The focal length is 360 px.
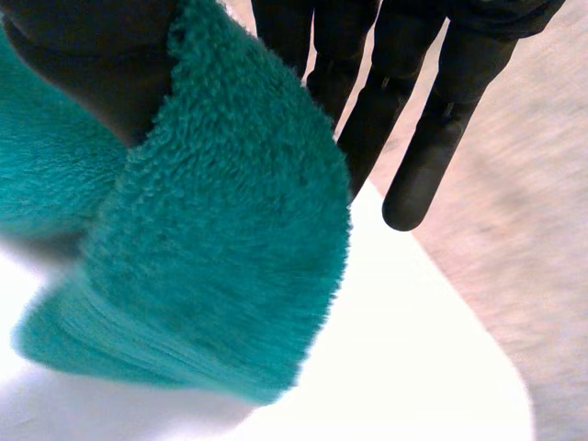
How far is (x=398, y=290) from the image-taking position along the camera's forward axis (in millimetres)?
458

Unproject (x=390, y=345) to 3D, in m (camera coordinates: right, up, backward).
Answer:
(0.102, -0.131, -0.367)

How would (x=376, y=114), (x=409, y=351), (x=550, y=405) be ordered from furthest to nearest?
(x=550, y=405) > (x=409, y=351) > (x=376, y=114)

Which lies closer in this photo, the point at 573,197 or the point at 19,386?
the point at 19,386

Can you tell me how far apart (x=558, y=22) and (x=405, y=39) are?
19.28 inches

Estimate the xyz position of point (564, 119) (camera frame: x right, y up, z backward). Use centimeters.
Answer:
(36.0, 12.8, -47.1)

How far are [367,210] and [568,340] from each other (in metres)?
0.35

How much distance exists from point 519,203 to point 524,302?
0.507 ft

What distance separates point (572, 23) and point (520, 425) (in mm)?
510

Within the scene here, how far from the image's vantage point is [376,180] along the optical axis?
2.104ft

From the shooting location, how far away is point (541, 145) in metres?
0.49

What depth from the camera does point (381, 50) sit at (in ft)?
0.40

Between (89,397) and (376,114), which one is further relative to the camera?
(89,397)

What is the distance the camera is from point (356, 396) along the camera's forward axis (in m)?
0.29

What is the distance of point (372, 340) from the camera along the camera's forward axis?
35.3 centimetres

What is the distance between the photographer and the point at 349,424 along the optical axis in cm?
27.6

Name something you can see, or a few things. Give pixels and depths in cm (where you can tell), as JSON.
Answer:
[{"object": "towel", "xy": [231, 249]}, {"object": "table", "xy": [394, 368], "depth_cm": 34.7}]

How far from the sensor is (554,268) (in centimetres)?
51.8
